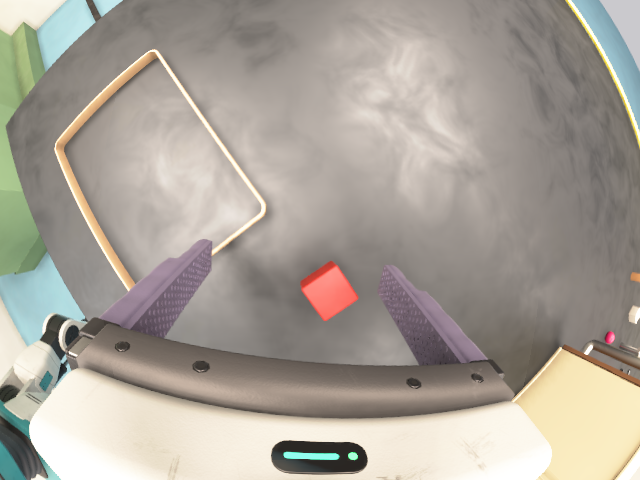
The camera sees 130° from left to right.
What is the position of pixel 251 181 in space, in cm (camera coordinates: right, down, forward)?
(-6.2, -5.3, 24.6)

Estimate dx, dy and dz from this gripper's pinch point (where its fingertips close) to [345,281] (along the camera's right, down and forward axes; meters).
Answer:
(0.038, 0.014, 0.025)

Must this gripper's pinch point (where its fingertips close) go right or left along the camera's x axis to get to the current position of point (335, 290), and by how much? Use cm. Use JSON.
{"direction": "right", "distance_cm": 3.0}

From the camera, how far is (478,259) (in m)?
0.278

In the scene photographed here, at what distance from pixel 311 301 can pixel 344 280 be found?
0.033 meters

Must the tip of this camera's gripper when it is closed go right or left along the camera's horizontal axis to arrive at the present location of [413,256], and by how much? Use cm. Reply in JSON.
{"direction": "right", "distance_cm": 10.9}

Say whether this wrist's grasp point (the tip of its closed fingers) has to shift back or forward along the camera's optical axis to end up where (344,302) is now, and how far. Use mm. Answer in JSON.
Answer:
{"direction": "forward", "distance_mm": 27}

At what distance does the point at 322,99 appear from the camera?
0.810ft

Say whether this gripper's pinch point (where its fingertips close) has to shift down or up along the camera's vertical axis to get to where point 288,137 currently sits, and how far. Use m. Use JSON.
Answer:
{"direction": "up", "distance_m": 0.115}

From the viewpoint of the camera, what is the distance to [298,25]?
0.777 feet

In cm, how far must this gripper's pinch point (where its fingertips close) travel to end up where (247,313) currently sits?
8.6

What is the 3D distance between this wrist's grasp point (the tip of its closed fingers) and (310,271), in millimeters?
53

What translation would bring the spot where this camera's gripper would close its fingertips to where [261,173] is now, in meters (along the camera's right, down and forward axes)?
(-0.036, -0.081, 0.040)

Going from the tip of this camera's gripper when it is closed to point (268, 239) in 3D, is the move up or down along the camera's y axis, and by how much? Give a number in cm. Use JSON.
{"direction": "up", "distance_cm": 2.1}

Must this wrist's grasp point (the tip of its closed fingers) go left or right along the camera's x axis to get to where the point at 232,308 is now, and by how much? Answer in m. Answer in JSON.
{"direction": "left", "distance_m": 0.066}

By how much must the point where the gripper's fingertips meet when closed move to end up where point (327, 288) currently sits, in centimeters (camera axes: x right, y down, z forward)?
(2.3, 1.9, 2.4)

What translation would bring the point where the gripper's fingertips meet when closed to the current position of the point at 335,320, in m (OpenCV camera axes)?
(0.032, 0.057, 0.058)

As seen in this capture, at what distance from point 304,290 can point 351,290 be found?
39mm

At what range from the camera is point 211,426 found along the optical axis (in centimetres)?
4.6

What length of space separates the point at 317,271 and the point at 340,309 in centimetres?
4.0
